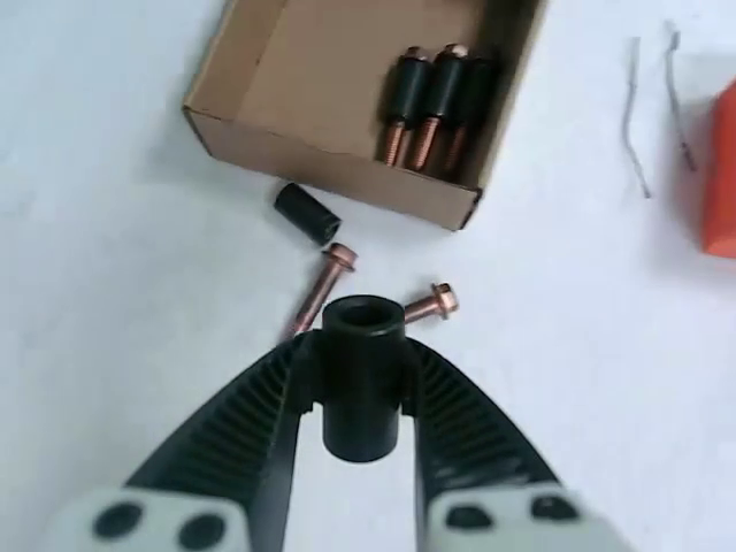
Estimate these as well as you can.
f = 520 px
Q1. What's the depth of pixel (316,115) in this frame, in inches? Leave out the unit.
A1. 11.7

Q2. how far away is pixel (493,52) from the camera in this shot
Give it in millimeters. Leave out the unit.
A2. 288

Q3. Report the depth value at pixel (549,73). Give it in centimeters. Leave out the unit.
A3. 30.3

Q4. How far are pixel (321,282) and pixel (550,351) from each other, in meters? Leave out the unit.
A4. 0.123

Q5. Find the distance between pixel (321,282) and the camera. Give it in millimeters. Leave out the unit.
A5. 266

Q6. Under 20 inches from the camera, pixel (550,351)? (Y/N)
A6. Y.

